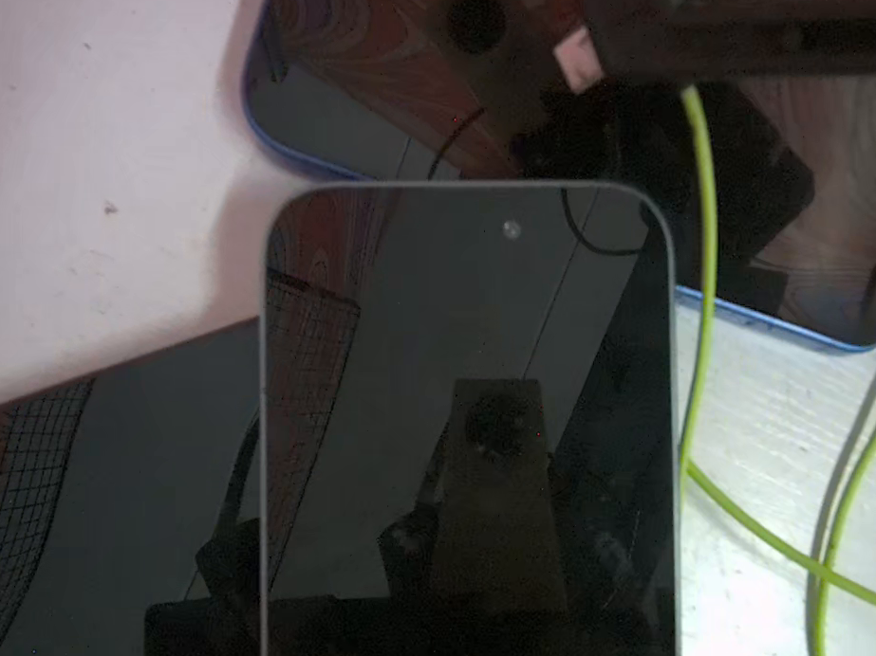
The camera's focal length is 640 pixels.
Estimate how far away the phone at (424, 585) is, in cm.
12.0
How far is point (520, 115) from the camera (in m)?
0.132
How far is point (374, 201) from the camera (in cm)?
12.2
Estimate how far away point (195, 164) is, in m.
0.125
